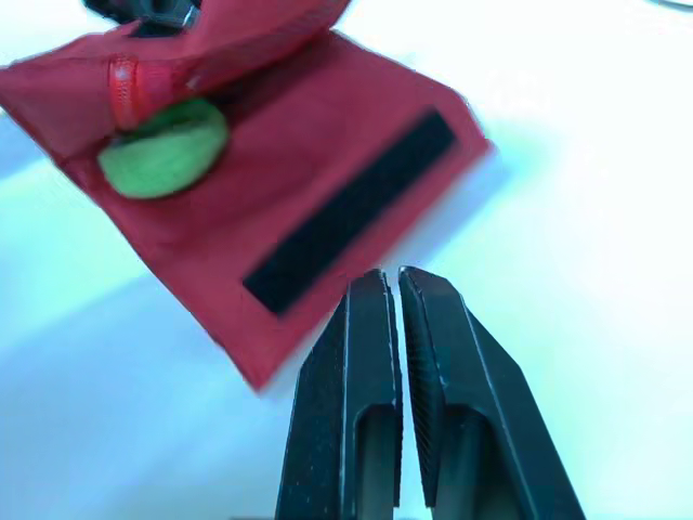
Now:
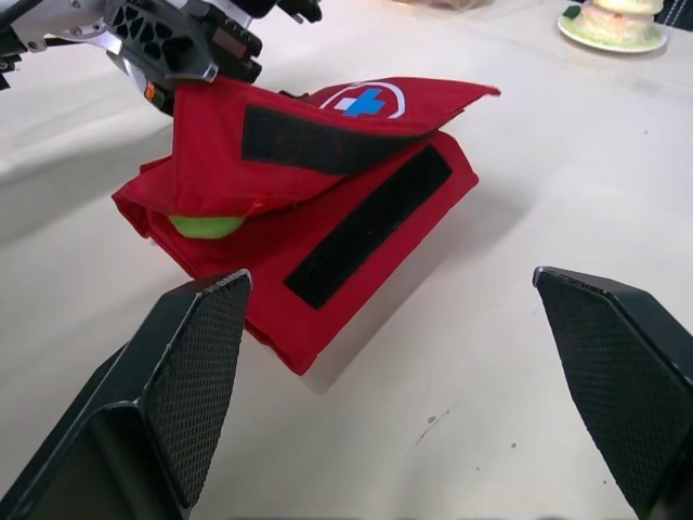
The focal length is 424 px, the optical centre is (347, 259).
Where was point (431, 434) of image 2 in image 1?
hidden
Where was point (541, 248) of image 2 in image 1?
[584, 243]
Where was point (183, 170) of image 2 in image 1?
moved
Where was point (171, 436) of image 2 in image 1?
on the gripper
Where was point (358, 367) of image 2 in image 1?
hidden
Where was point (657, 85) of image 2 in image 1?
out of view
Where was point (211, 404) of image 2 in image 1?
on the gripper
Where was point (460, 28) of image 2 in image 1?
out of view
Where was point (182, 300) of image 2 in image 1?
on the gripper
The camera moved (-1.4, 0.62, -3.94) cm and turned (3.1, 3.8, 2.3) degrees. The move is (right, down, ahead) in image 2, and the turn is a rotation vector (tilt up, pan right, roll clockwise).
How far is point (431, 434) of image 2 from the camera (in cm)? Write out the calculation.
Match in image 1: hidden, so can't triangulate
Depth ~ 19.3 cm
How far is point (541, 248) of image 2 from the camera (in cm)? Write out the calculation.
Match in image 1: (584, 243)
Lens distortion: small
With the camera's turn undone = (584, 243) rotated by (-3.1, -3.8, -2.3) degrees = (548, 257)
Shift in y = 257 - 248 = 9 px, too small to triangulate
Depth ~ 26.9 cm
